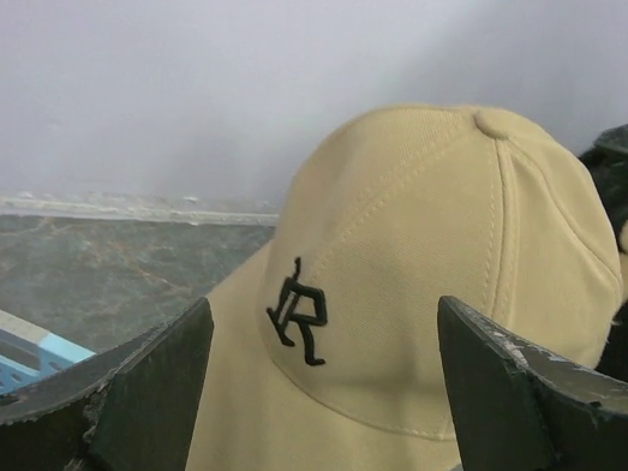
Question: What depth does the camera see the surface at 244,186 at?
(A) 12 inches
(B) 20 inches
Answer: B

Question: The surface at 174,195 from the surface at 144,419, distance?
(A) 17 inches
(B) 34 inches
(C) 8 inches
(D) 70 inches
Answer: A

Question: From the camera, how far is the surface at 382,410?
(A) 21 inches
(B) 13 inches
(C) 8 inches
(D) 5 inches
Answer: C

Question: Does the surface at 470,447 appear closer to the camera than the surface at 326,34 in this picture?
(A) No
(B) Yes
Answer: B

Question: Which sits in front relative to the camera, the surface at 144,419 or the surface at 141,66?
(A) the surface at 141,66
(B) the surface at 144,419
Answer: B

